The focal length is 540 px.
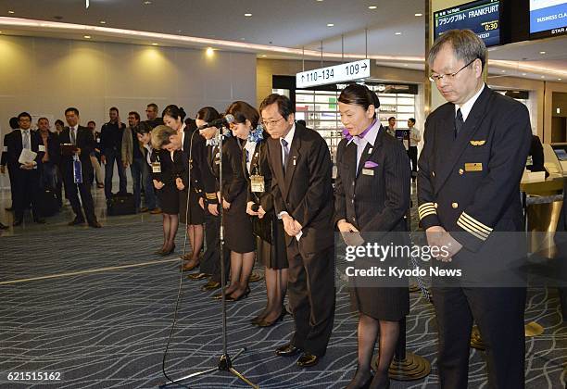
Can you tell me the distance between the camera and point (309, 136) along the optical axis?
10.2 ft

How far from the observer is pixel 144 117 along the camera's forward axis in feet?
46.7

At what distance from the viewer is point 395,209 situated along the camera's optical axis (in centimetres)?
249

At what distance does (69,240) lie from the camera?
23.9ft

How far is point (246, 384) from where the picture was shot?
290 cm

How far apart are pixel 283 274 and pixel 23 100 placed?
11.4 meters

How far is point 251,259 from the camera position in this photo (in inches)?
169

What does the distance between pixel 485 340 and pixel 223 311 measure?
56.8 inches

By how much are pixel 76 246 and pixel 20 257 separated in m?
0.73

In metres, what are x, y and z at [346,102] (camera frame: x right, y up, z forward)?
(0.31, 0.45, 2.62)

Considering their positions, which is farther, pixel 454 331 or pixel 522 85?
pixel 522 85

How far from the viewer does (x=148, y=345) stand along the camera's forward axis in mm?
3502

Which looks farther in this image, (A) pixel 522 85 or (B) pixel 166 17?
(B) pixel 166 17

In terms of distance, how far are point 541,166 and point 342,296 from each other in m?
2.20

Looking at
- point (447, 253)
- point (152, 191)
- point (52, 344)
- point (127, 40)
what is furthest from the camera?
point (127, 40)

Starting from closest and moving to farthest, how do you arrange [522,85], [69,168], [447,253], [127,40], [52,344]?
[447,253] < [52,344] < [522,85] < [69,168] < [127,40]

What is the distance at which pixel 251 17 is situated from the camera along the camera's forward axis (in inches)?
404

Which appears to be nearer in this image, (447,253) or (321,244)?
(447,253)

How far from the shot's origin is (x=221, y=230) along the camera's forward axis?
3.13 m

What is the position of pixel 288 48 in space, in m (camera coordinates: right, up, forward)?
(0.14, 4.12, 15.11)

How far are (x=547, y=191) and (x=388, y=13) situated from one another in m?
6.47

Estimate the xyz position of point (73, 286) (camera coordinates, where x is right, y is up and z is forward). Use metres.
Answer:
(-1.99, -0.87, 5.06)

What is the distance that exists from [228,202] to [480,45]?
8.51ft
